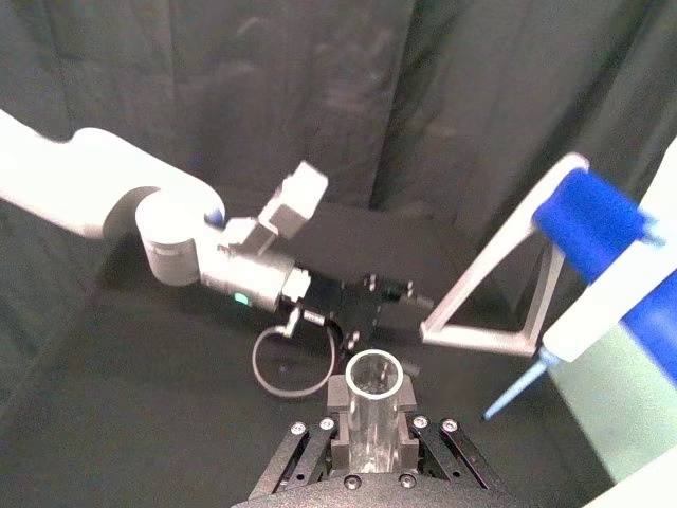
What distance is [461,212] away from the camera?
86.3 centimetres

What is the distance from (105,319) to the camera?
1.560 ft

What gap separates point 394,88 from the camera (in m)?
0.707

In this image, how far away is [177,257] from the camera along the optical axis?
0.393 metres

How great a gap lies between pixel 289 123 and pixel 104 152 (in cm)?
38.8

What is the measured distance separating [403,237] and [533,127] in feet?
0.999

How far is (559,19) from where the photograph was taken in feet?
2.145

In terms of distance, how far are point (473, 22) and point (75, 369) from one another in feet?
2.404

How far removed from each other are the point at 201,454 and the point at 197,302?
8.07 inches

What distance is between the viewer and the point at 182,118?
74.1 cm

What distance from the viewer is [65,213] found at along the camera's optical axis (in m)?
0.390

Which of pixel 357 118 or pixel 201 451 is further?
pixel 357 118

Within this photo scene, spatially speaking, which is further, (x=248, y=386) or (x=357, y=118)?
(x=357, y=118)

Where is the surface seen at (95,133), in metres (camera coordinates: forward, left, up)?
(0.420, 0.246, 0.123)

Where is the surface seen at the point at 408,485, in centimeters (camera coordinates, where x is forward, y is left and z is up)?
(12.2, -2.1, -6.8)

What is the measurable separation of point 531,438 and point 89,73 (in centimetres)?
86.4

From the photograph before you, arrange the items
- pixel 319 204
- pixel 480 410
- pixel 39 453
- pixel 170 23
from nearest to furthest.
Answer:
pixel 39 453, pixel 480 410, pixel 170 23, pixel 319 204

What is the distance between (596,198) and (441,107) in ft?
1.383

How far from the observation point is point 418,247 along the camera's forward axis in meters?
0.765

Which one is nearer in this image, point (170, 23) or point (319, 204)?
point (170, 23)

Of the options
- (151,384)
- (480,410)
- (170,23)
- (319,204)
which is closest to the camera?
(151,384)

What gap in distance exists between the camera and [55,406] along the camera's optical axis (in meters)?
0.380

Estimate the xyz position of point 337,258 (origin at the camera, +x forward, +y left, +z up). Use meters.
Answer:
(0.682, 0.000, -0.007)
